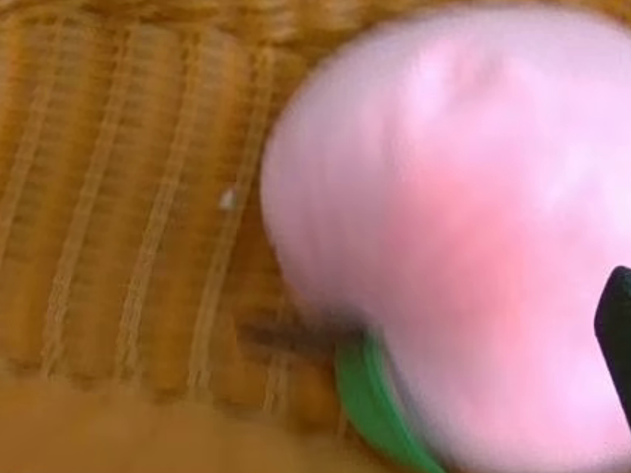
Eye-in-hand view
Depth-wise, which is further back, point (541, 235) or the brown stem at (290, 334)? brown stem at (290, 334)
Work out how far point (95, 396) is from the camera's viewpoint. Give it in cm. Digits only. 28.3
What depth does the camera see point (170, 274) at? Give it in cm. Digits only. 30.5
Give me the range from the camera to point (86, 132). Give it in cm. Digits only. 31.5
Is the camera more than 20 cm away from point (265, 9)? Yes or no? yes
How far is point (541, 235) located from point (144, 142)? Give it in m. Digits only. 0.140
